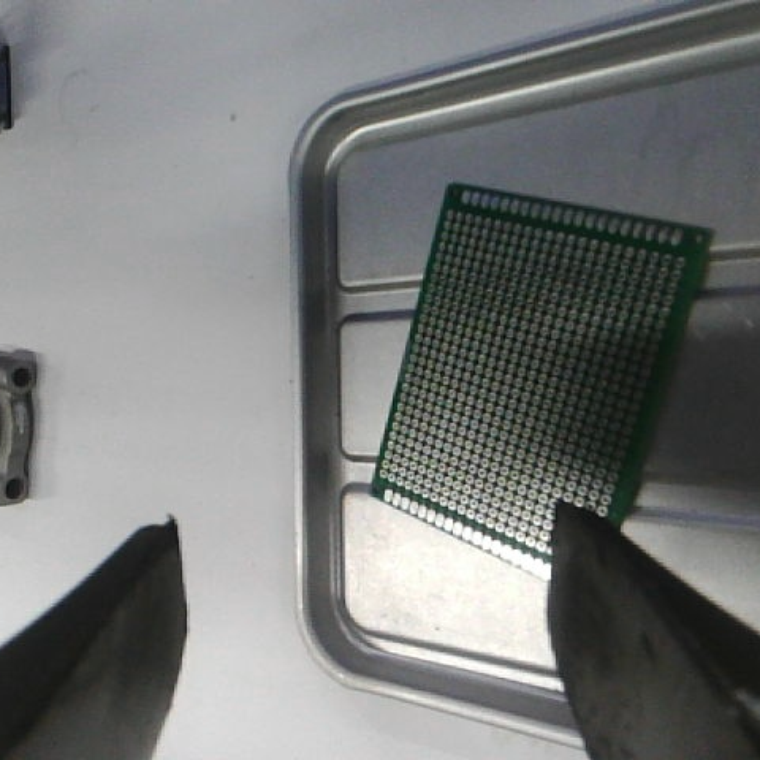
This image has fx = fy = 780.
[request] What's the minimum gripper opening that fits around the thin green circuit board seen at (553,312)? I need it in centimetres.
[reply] Approximately 6.0 cm.
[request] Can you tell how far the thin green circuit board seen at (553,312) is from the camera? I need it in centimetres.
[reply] About 17.1 cm.
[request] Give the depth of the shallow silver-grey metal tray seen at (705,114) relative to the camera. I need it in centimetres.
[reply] The shallow silver-grey metal tray seen at (705,114) sits about 15.5 cm away.
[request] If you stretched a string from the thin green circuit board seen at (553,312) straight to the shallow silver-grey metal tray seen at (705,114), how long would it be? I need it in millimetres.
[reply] They're about 48 mm apart.
